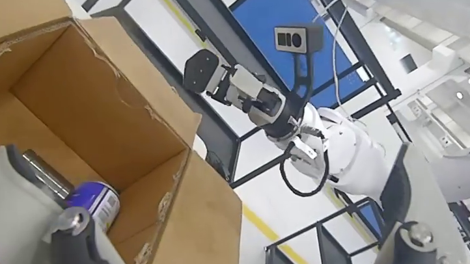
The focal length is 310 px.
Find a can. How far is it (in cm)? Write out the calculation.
Position in the image: (95, 196)
Endpoints: (76, 187), (116, 215)
Apparent span = √((116 − 76)² + (215 − 187)²) = 49 px
Real span ≈ 6.1 cm
Depth = focal length × real span ÷ apparent span = 310 × 6.1 ÷ 49 = 38.6 cm
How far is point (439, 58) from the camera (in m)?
5.019
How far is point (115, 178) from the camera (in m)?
0.488
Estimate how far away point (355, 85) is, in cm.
337.2
